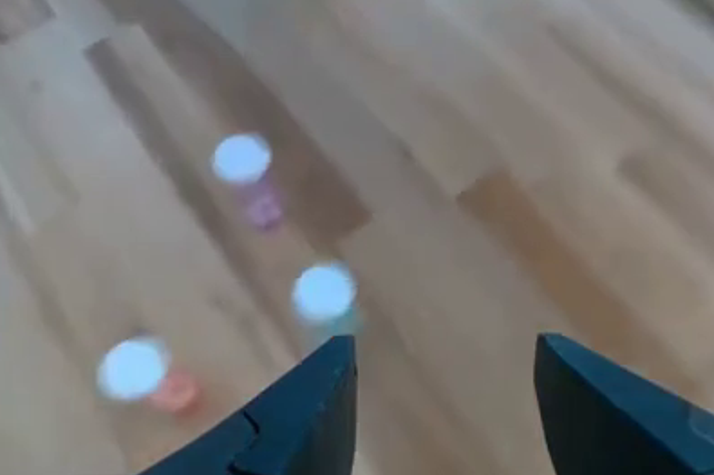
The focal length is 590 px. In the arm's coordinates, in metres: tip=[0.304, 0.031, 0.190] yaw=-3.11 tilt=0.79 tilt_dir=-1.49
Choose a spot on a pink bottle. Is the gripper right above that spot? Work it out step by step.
Pink bottle: at (241, 159)
Going straight down, the gripper lands at: (442, 462)
Offset right in the image: about -0.099 m
Offset up in the image: about 0.139 m
Image right, in the arm's axes = (cos(yaw), sin(yaw)) = (cos(-3.11), sin(-3.11)) = (-1.000, -0.032)
Image up, in the arm's axes = (-sin(yaw), cos(yaw)) = (0.032, -1.000)
Move = offset right * image right + offset up * image up = -0.099 * (-1.000, -0.032) + 0.139 * (0.032, -1.000) = (0.103, -0.136) m
Target = tip + move = (0.304, 0.031) + (0.103, -0.136) = (0.407, -0.105) m
Distance to move = sqrt(0.103^2 + (-0.136)^2) = 0.171 m
Lined up (within 0.02 m)? 0.171 >= 0.02, so no
